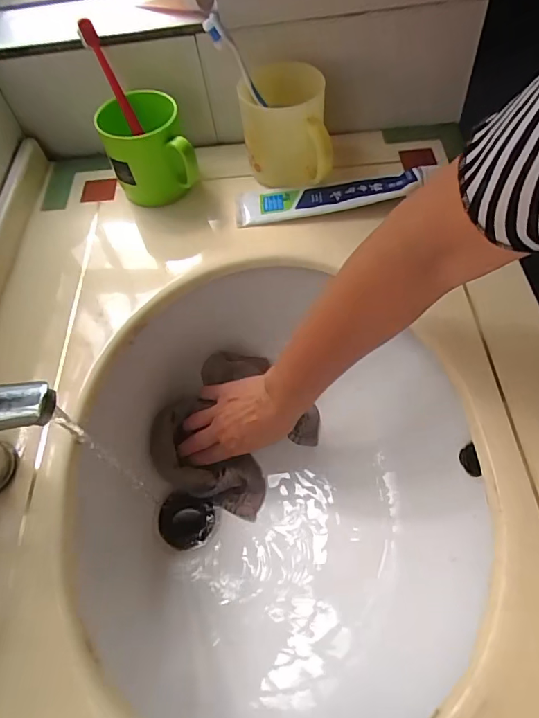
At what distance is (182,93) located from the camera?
19.95 inches

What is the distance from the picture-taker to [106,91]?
51.8cm

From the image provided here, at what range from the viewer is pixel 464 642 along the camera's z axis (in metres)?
0.39

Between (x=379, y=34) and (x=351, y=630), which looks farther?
(x=379, y=34)

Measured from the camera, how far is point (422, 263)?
0.31m

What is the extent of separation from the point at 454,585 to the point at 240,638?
19.6 centimetres

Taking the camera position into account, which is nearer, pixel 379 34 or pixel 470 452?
pixel 470 452

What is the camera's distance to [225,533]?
0.52m

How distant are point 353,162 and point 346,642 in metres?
0.49

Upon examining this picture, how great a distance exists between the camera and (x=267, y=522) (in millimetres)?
508

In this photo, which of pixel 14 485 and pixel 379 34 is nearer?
pixel 14 485

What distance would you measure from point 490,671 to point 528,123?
0.31 metres

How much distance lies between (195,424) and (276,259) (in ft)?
0.65

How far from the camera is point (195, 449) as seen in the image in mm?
526

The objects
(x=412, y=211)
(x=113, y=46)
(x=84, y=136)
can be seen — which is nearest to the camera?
(x=412, y=211)

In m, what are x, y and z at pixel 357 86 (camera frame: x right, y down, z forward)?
(0.104, -0.322, 0.542)

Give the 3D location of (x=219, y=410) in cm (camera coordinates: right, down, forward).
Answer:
(-5.2, 5.4, 50.3)

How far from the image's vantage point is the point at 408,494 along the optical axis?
0.47 meters

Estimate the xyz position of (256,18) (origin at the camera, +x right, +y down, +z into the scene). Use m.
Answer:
(-0.017, -0.458, 0.610)

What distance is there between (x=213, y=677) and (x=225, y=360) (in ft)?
0.95

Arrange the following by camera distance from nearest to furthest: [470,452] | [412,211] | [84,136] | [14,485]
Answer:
[412,211] < [14,485] < [470,452] < [84,136]

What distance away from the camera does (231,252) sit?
482 millimetres

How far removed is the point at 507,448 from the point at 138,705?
36.7 cm
